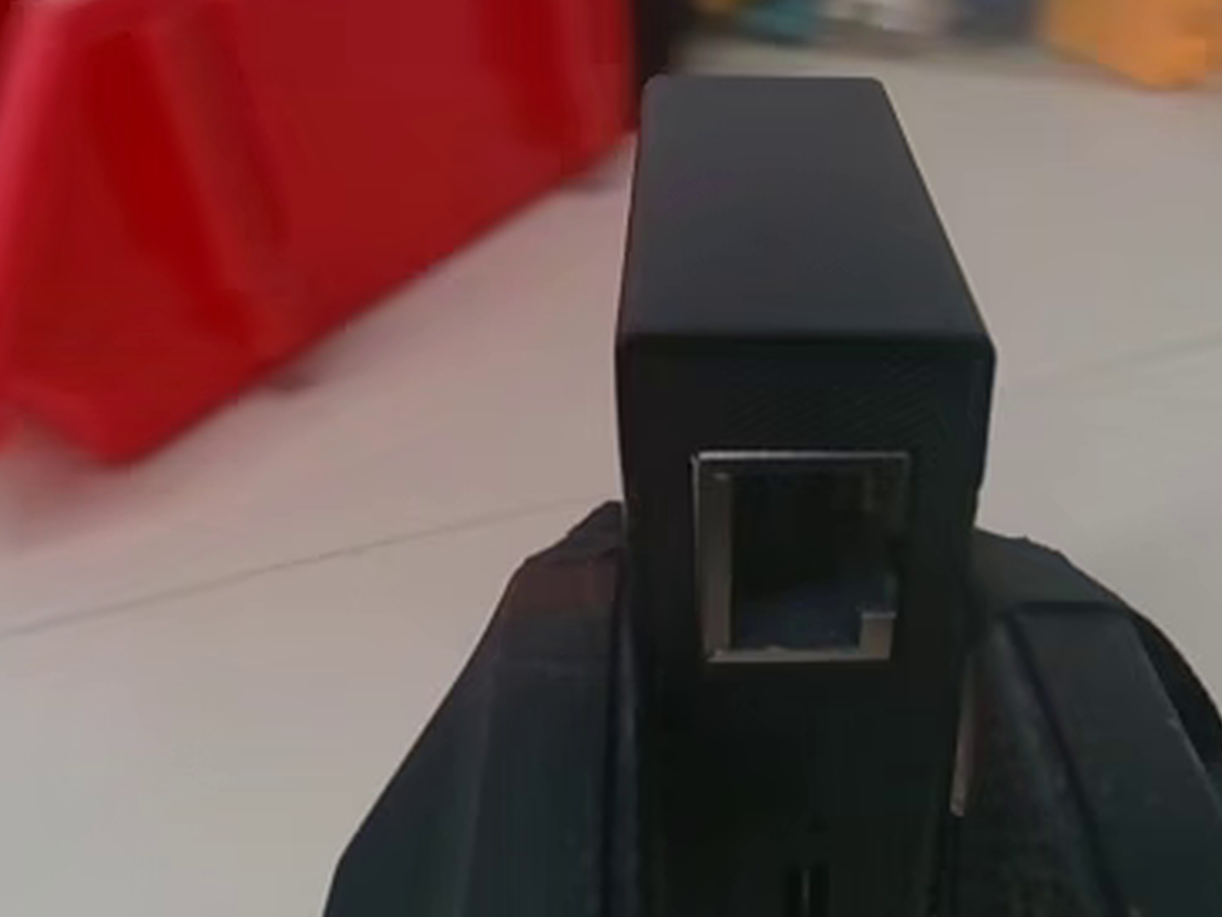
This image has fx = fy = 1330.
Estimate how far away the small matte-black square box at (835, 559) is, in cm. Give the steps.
Actual size ≈ 1.8 cm
Endpoints: (632, 559), (965, 559)
Size in pixels = 965 − 632 = 333 px
Distance from the camera = focal length × actual size / size in pixels = 1330 × 1.8 / 333 = 7.2 cm
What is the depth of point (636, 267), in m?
0.076
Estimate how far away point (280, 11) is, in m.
0.243
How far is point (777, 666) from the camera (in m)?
0.076
